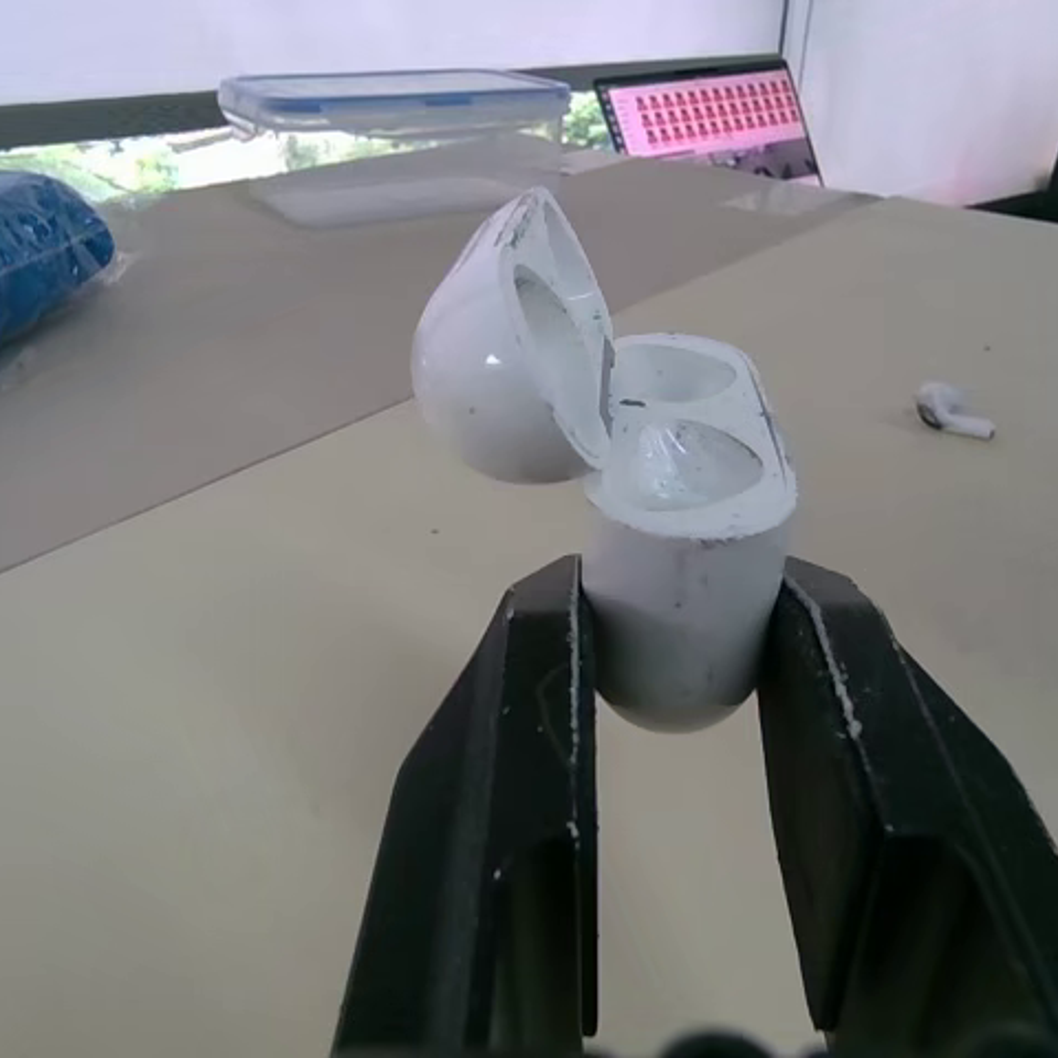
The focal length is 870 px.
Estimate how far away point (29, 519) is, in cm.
23.5
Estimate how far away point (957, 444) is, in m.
0.295
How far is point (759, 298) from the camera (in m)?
0.421
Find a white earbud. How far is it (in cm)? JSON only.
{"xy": [937, 397], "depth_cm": 31.3}
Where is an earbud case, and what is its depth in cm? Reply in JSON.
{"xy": [541, 397], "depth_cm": 6.9}
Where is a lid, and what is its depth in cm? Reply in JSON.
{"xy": [481, 98], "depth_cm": 53.3}
